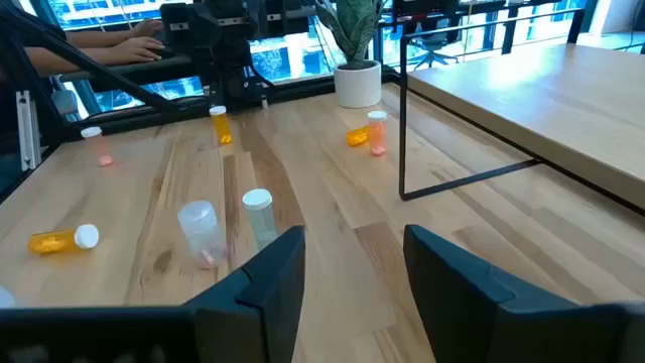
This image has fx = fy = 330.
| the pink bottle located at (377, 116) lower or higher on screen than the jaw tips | higher |
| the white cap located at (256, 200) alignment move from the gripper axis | left by 8.0 cm; down by 7.1 cm |
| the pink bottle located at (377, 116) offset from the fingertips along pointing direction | 36.4 cm |
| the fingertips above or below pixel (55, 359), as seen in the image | above |
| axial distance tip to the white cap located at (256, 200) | 19.1 cm |
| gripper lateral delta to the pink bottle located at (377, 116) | right by 5.6 cm |
